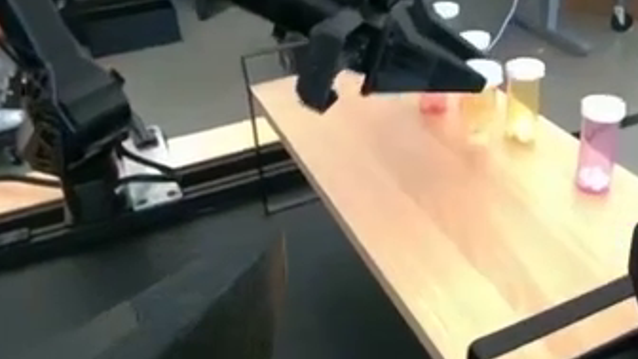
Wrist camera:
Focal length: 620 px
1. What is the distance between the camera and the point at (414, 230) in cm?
38.0 centimeters.
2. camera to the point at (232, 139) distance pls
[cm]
79.0 centimeters.
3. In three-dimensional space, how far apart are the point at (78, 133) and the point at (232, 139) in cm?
22.8 centimeters.
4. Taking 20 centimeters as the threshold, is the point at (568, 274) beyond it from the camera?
Yes.
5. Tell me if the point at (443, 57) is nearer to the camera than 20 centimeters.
No.
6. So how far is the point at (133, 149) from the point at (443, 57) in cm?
48.3 centimeters.
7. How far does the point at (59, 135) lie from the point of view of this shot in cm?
59.2 centimeters.
